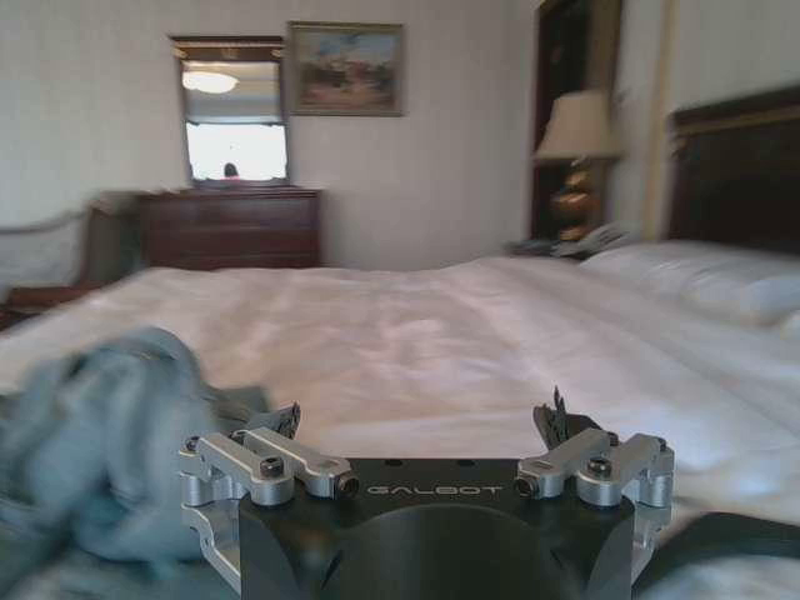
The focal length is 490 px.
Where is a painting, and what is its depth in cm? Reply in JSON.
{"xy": [345, 63], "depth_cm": 339.9}
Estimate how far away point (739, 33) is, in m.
1.705
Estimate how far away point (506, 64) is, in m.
3.519
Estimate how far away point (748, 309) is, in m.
1.177
